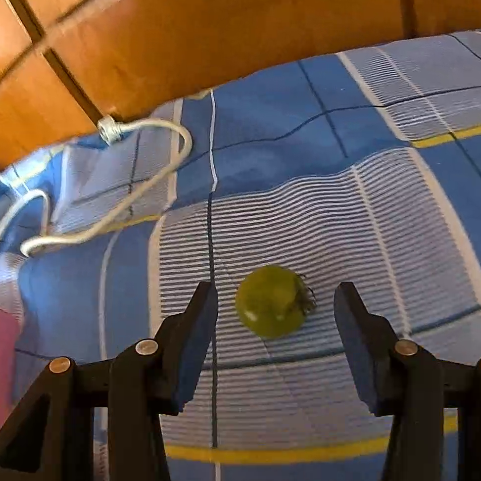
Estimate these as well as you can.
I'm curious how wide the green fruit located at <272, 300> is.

3.3 cm

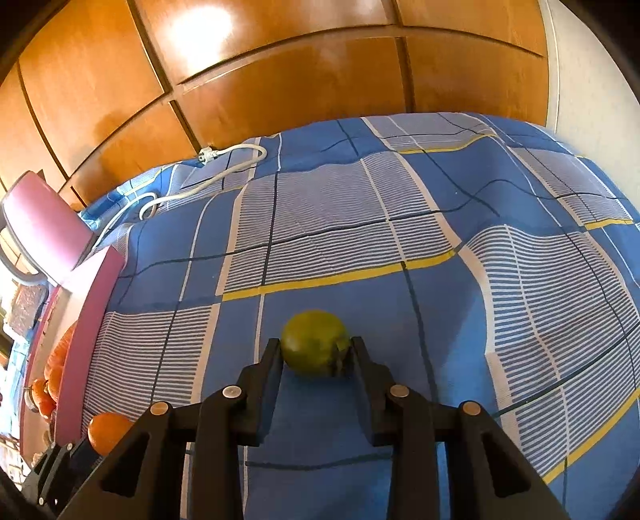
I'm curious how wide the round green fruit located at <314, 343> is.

3.1 cm

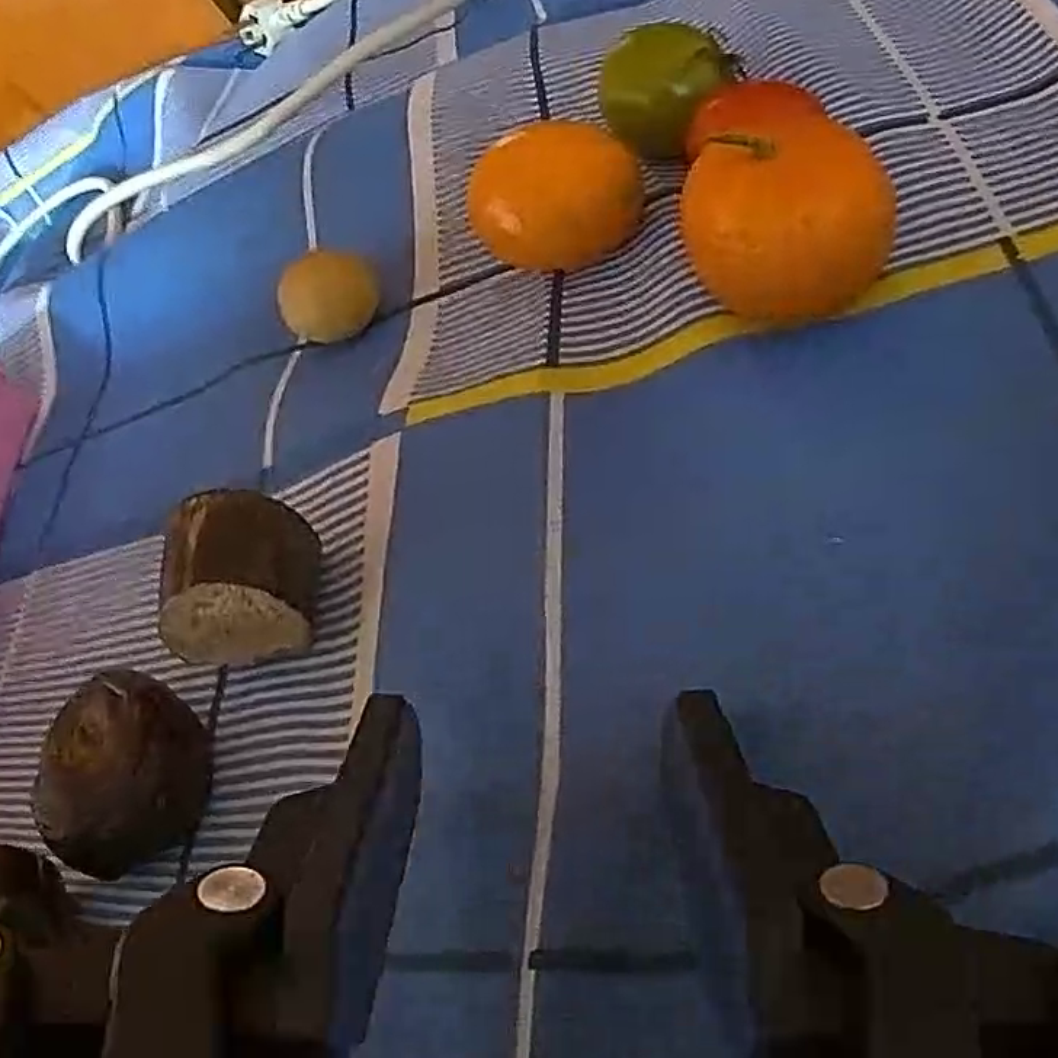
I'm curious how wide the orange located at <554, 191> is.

4.0 cm

